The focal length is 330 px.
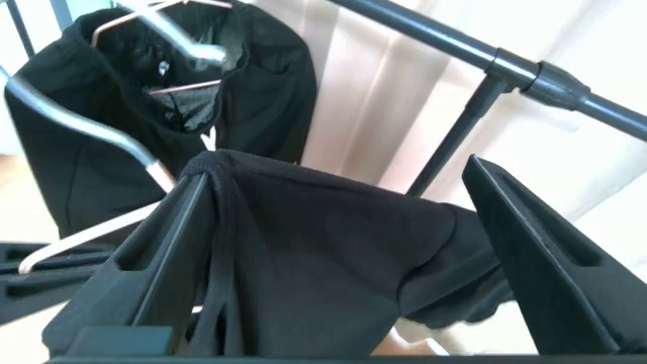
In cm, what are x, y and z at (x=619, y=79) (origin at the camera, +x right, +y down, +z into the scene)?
(44.4, -15.1, 48.0)

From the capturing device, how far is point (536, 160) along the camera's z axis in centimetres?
63.2

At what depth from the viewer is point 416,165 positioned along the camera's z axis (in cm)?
74.4

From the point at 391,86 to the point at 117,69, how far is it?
452mm

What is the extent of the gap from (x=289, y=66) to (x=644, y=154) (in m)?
0.64

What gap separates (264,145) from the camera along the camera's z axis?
0.69 metres

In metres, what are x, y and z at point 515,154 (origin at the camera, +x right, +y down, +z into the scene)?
(0.386, -0.053, 0.643)

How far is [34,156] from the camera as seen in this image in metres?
0.43

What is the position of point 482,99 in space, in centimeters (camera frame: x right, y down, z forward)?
(16.5, -8.3, 33.1)

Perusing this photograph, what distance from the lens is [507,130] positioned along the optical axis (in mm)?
615

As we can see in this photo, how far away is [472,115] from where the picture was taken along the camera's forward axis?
34.6cm

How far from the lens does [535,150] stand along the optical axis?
0.62 m

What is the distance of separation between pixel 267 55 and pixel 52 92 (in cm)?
32.4

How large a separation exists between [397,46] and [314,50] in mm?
158

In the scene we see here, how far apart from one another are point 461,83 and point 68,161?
642 millimetres

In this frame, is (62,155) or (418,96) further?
(418,96)

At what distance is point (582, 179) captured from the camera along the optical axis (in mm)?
624

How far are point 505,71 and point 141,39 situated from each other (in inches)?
18.51

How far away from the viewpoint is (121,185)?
1.801ft
